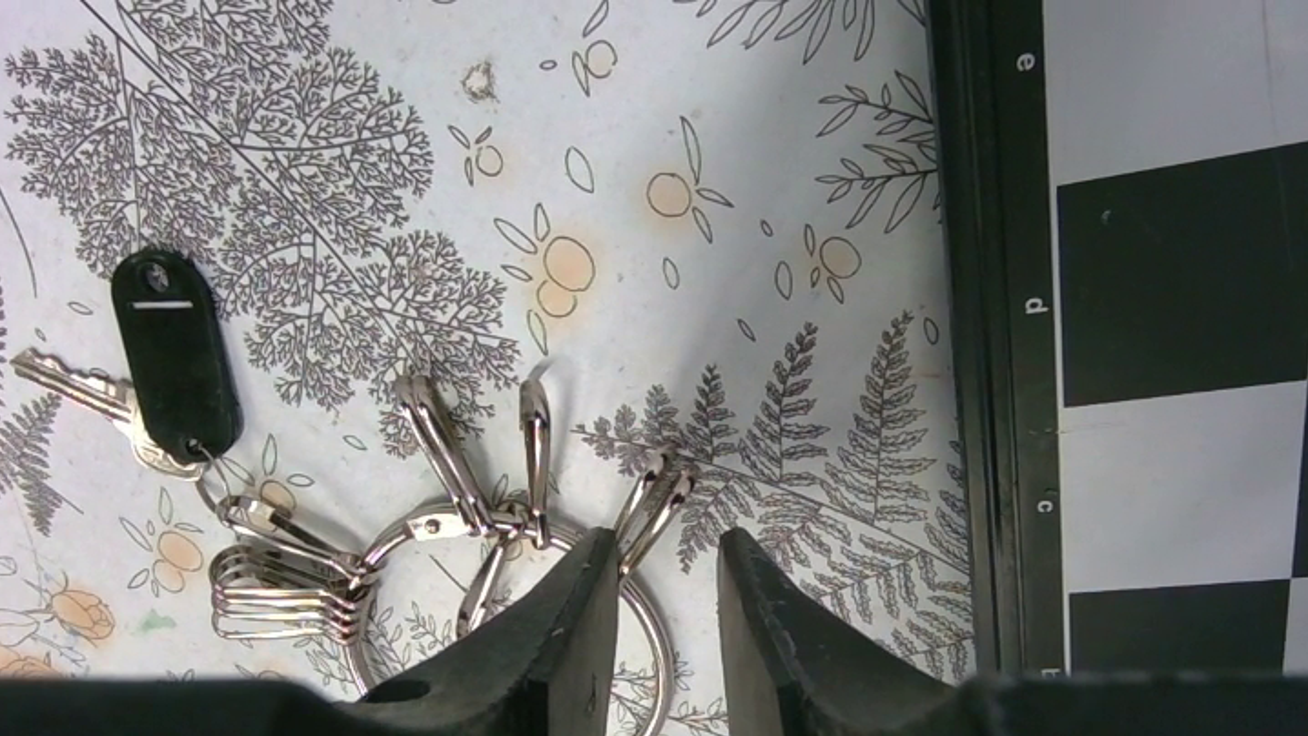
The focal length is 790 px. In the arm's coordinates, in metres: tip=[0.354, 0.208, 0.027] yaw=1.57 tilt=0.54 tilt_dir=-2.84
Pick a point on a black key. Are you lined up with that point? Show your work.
Black key: at (173, 356)
Where the gripper would land: (686, 495)
Gap right in the image: about -0.116 m
Gap up in the image: about 0.027 m
Image right, in the arm's axes = (cos(yaw), sin(yaw)) = (cos(1.57), sin(1.57)) = (0.001, 1.000)
Image up, in the arm's axes = (-sin(yaw), cos(yaw)) = (-1.000, 0.001)
Move = gap right * image right + gap up * image up = -0.116 * (0.001, 1.000) + 0.027 * (-1.000, 0.001) = (-0.027, -0.116) m
Goal = tip + move = (0.354, 0.208) + (-0.027, -0.116) = (0.327, 0.092) m
Distance to move = sqrt((-0.027)^2 + (-0.116)^2) = 0.119 m
Lined up (within 0.02 m)? 0.119 >= 0.02, so no
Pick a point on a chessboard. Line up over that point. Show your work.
Chessboard: at (1239, 274)
Where the gripper would land: (686, 495)
Gap right in the image: about 0.088 m
Gap up in the image: about 0.052 m
Image right, in the arm's axes = (cos(yaw), sin(yaw)) = (cos(1.57), sin(1.57)) = (0.001, 1.000)
Image up, in the arm's axes = (-sin(yaw), cos(yaw)) = (-1.000, 0.001)
Move = gap right * image right + gap up * image up = 0.088 * (0.001, 1.000) + 0.052 * (-1.000, 0.001) = (-0.052, 0.088) m
Goal = tip + move = (0.354, 0.208) + (-0.052, 0.088) = (0.302, 0.296) m
Distance to move = sqrt((-0.052)^2 + 0.088^2) = 0.102 m
Already lined up (within 0.02 m)? 0.102 >= 0.02, so no
